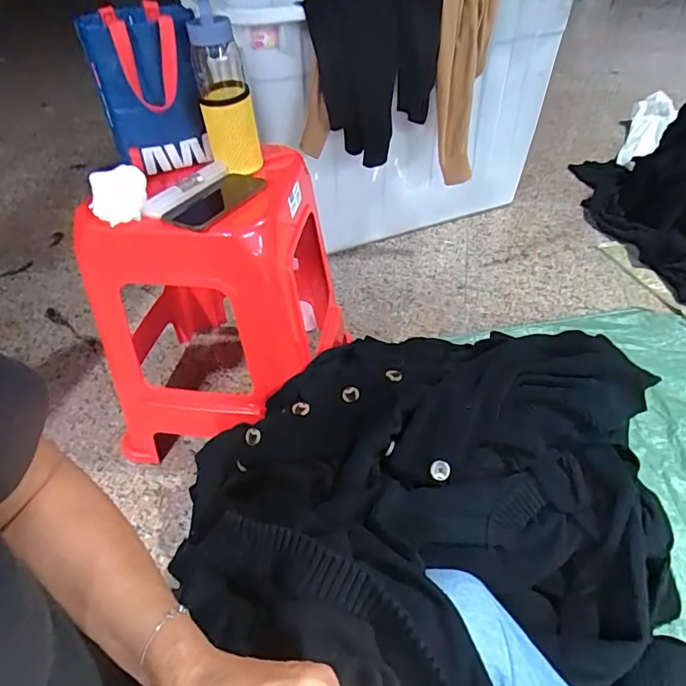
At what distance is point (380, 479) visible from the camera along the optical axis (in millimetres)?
664

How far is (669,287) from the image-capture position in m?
1.231

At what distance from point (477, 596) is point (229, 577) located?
0.822 feet

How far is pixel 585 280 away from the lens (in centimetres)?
129.4

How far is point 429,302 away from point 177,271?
0.719 meters

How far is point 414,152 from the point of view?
1258 millimetres

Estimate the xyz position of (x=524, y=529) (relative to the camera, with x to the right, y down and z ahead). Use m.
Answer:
(0.245, 0.252, 0.675)

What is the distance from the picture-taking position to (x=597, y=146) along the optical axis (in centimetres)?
181.5

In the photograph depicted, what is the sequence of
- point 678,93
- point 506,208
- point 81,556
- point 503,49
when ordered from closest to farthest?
point 81,556 → point 503,49 → point 506,208 → point 678,93

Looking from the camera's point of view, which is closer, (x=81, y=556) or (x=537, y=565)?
(x=81, y=556)

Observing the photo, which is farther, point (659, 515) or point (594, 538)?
point (659, 515)

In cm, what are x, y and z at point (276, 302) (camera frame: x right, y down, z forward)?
(-10.2, -6.2, 76.6)

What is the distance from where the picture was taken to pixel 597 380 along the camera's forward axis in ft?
2.249

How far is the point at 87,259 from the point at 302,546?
52.6 cm

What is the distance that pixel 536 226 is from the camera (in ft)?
4.799

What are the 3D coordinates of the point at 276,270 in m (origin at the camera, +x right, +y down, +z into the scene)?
(-0.099, -0.108, 0.748)

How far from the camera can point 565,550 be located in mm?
668

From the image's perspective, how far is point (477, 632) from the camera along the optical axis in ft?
1.585

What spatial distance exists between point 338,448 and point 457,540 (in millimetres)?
206

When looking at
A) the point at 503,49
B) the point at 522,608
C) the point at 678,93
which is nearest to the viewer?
the point at 522,608

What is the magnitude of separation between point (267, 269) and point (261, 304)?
0.055m

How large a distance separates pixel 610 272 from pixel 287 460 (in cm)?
101.5

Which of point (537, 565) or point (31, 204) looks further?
point (31, 204)
